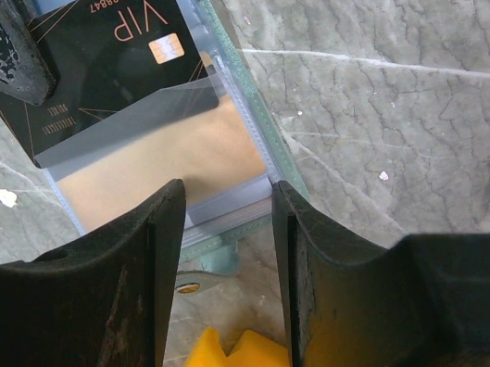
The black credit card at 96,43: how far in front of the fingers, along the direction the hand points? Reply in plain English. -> Measured along the approach axis, the fingertips are short of the black credit card at 96,43 by 0.027 meters.
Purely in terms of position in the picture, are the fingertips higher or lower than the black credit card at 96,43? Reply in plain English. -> The fingertips are lower in the picture.
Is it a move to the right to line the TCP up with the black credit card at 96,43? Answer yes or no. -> no
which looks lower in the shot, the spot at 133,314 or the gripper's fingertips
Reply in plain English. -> In the shot, the spot at 133,314 appears lower than the gripper's fingertips.
